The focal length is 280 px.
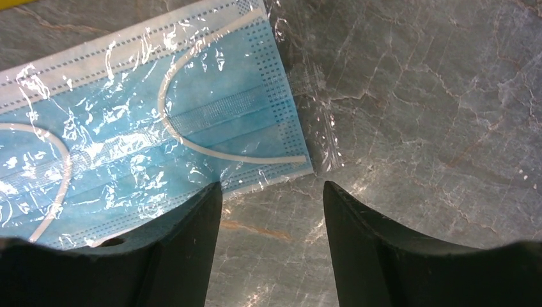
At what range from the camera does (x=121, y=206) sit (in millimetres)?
146

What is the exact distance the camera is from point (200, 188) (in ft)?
0.492

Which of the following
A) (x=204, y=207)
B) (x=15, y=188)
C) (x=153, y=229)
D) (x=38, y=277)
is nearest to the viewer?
(x=38, y=277)

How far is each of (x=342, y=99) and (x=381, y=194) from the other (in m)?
0.067

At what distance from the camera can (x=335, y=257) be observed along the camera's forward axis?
0.121m

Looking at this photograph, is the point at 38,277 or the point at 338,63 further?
the point at 338,63

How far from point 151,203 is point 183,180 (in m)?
0.022

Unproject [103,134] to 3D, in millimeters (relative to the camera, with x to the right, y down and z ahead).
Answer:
(-82, -9, 130)

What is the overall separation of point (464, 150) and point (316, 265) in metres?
0.118

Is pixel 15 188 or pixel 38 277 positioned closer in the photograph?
pixel 38 277

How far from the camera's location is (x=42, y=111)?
123 mm

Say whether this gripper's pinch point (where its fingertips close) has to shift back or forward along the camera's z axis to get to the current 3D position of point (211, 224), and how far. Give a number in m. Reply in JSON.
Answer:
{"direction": "back", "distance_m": 0.024}

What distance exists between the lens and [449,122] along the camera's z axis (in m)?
0.158

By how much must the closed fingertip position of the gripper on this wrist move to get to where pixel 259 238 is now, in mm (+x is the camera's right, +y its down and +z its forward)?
(-8, 33, 19)

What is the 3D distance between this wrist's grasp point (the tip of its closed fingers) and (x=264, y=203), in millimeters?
14

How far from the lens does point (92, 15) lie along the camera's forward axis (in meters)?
0.112

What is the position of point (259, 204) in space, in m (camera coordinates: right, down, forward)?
(-0.009, 0.029, 0.159)

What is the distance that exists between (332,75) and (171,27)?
0.252ft

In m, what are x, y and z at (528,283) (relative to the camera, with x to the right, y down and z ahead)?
(0.031, 0.016, 0.033)

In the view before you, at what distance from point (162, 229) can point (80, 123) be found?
3.10 inches

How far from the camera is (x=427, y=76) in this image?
0.145 metres

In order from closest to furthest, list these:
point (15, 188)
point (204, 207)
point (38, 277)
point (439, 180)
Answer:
point (38, 277) → point (204, 207) → point (15, 188) → point (439, 180)

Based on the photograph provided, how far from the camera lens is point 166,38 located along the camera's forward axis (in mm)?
119

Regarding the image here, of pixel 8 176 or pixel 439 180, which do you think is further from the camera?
pixel 439 180

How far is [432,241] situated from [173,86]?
11.7cm

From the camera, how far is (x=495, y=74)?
0.494 feet

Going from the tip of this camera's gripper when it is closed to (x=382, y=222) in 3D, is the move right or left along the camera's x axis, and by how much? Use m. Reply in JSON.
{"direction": "right", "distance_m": 0.037}
